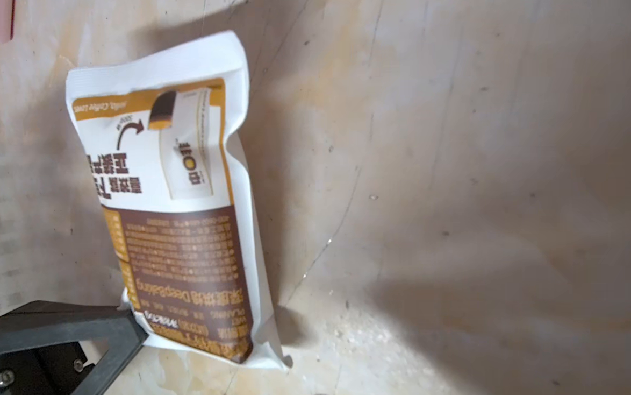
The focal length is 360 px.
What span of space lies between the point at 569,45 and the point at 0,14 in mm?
341

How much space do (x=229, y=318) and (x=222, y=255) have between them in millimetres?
22

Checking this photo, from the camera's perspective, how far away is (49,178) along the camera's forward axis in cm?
25.0

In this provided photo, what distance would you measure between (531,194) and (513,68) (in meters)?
0.03

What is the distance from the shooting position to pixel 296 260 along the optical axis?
135mm

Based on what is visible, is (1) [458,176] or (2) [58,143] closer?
(1) [458,176]

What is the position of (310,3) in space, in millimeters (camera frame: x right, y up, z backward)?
(-3, 58, -122)

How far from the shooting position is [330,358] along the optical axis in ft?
0.43

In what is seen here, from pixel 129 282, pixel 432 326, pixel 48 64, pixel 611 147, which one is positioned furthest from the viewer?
pixel 48 64

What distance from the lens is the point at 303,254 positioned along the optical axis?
0.13 m

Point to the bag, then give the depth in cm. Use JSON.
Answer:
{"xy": [189, 217], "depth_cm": 11.3}

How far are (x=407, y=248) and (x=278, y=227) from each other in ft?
0.16

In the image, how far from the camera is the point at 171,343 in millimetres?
153

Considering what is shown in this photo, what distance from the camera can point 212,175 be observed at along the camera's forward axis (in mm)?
108

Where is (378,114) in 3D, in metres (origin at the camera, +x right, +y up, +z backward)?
(0.018, 0.023, -0.113)

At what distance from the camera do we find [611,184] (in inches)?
3.47

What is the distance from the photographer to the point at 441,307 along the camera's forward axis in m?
0.11

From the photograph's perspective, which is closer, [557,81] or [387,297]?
[557,81]
